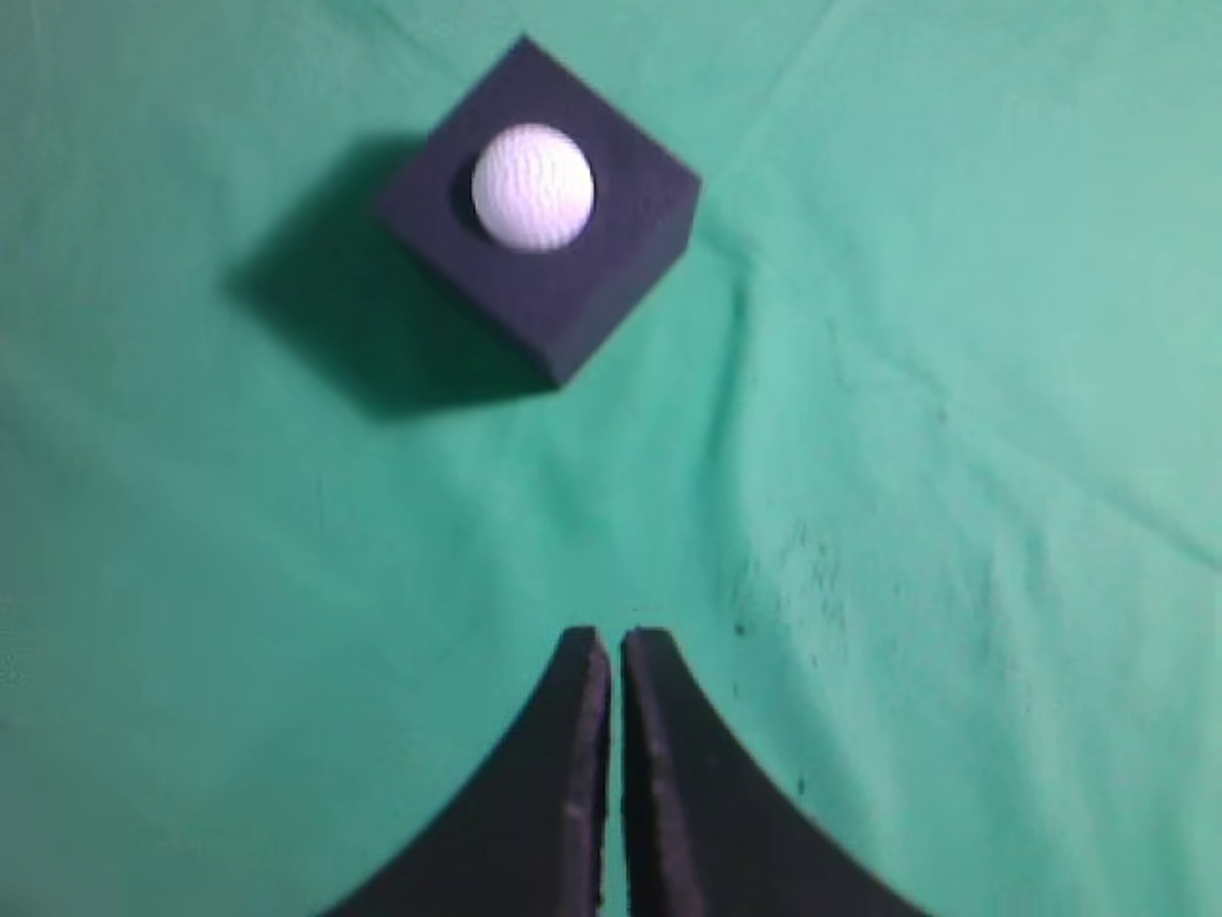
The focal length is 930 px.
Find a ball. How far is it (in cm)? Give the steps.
Location: (533, 186)
Edges: (532, 123), (532, 253)
Size in pixels = 253 - 123 = 130 px
Actual size ~ 4.3 cm
Distance = focal length * actual size / size in pixels = 930 * 4.3 / 130 = 30.8 cm
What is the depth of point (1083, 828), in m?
0.364
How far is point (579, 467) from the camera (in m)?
0.387
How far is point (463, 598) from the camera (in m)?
0.379
